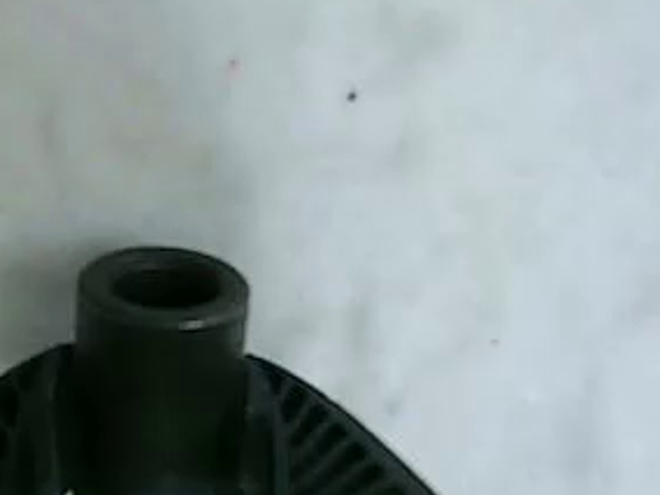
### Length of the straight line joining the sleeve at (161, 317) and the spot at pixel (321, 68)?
3.4 cm

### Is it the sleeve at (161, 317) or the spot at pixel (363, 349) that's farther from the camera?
the spot at pixel (363, 349)

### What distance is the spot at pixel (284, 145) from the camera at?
12.0 cm

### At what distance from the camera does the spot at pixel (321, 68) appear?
11.8 cm

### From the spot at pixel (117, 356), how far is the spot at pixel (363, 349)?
3.5 cm

